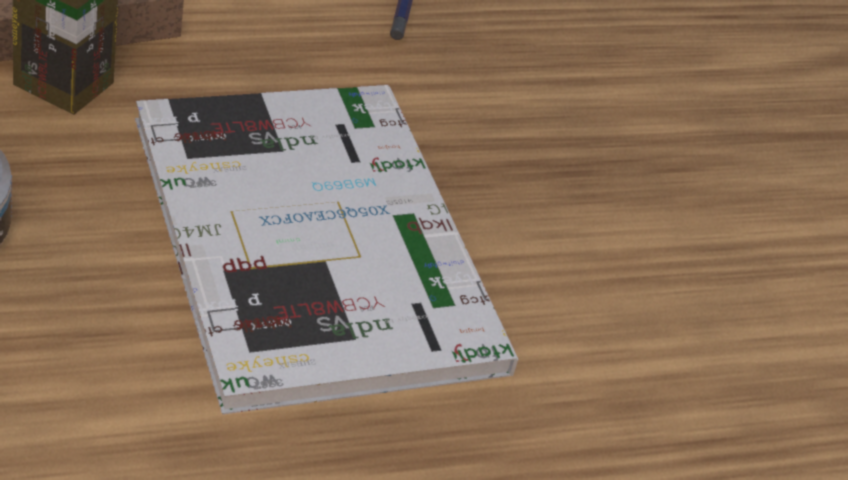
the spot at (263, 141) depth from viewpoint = 0.845 m
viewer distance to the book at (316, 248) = 0.792 m
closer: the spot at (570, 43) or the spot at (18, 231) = the spot at (18, 231)
